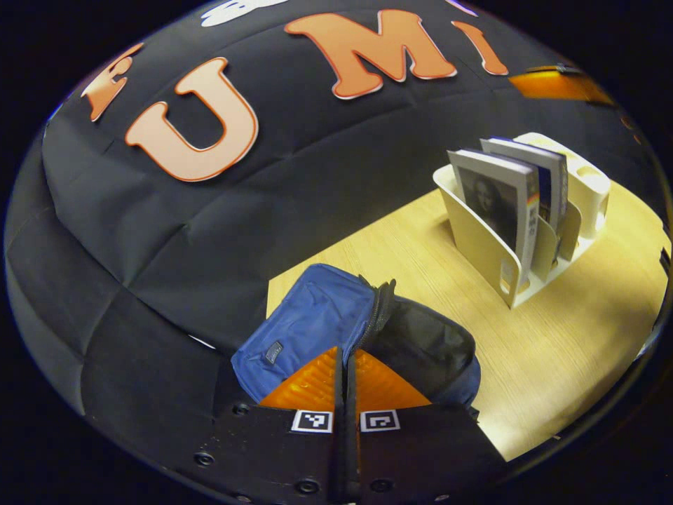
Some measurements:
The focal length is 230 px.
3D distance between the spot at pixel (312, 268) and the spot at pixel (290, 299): 8.4 cm
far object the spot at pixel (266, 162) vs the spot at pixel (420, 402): The spot at pixel (266, 162)
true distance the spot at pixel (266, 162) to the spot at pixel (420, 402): 55.4 cm
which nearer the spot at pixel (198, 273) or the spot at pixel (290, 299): The spot at pixel (290, 299)
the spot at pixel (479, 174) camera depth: 26.8 cm
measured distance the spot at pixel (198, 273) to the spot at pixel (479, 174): 74.0 cm
